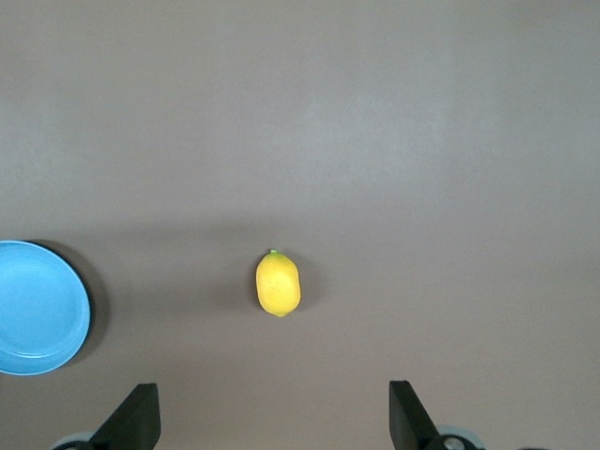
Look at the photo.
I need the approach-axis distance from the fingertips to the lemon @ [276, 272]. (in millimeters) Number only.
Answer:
346
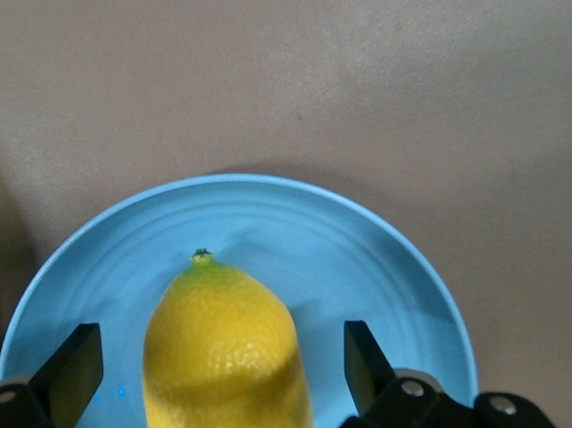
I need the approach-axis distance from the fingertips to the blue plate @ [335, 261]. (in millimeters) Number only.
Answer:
12
